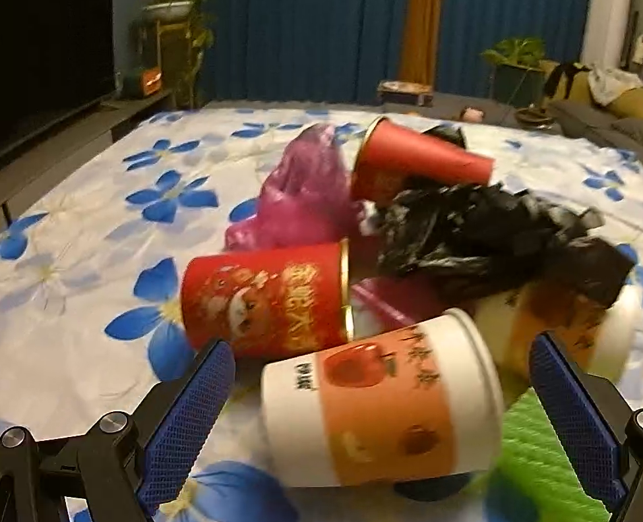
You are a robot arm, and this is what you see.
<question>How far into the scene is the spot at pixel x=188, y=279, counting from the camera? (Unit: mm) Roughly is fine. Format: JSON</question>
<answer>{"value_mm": 193}</answer>
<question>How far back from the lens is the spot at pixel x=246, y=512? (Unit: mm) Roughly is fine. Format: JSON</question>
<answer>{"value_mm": 144}</answer>
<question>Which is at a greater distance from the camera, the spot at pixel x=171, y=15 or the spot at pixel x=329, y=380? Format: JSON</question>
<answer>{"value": "spot at pixel x=171, y=15"}</answer>
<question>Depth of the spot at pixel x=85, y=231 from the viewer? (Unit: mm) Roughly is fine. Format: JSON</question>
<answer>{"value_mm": 323}</answer>
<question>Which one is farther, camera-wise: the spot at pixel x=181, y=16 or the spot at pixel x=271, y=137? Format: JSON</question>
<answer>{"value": "spot at pixel x=181, y=16"}</answer>
